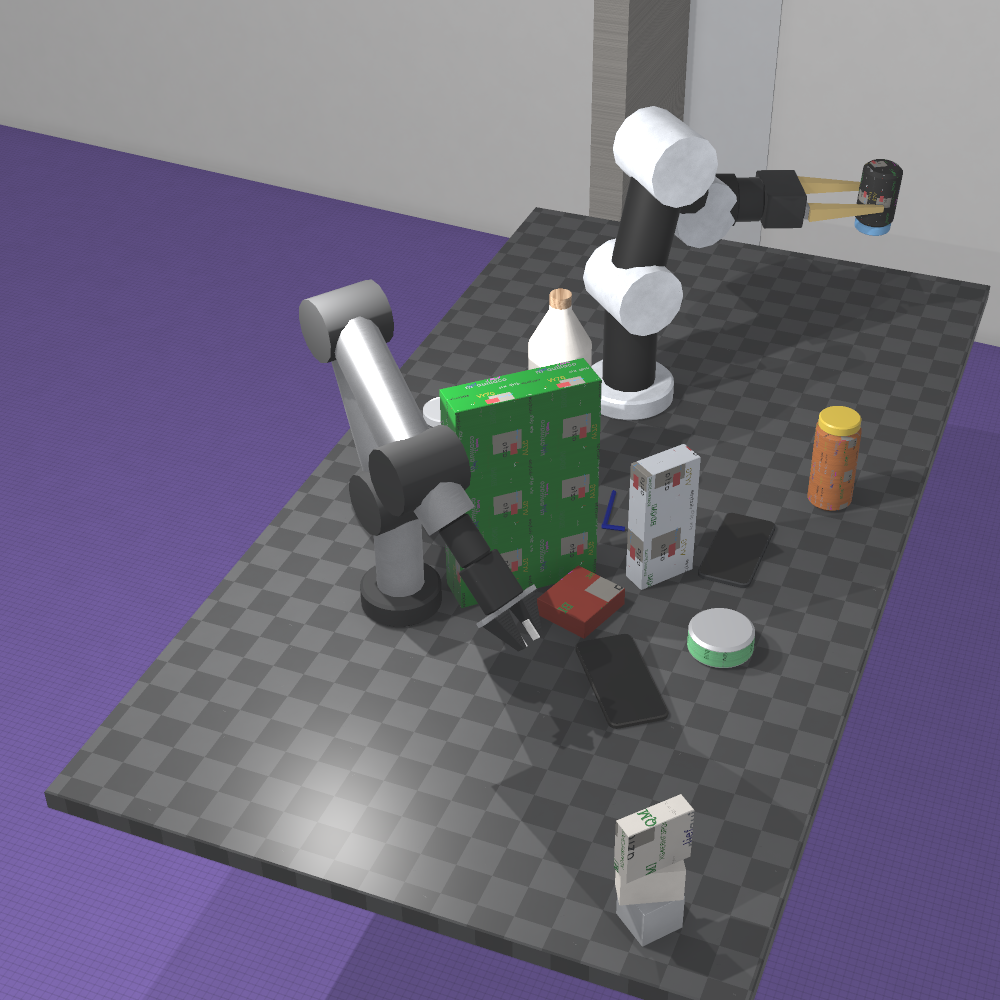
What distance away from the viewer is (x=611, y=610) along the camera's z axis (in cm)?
218.8

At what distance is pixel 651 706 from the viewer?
204.3 centimetres

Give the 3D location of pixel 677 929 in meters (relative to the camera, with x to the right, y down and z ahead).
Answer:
(0.190, 0.460, 1.778)

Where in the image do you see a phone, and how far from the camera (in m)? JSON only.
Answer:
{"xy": [621, 681], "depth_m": 2.079}

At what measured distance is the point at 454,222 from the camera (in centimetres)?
494.0

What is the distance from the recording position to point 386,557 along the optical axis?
2139 millimetres

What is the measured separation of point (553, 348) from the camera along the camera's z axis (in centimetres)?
226.6

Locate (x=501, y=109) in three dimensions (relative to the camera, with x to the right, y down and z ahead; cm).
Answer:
(0.4, -109.5, 465.2)

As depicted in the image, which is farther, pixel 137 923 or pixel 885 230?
pixel 137 923

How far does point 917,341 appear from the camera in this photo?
274.1 cm

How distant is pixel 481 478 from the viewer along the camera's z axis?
2095 millimetres

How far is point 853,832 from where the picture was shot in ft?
9.91

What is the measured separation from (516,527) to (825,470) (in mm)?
471

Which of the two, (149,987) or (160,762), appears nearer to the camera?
(160,762)

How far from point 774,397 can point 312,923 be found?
1.20m

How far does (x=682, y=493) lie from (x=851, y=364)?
0.64 m

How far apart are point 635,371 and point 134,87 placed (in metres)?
3.19
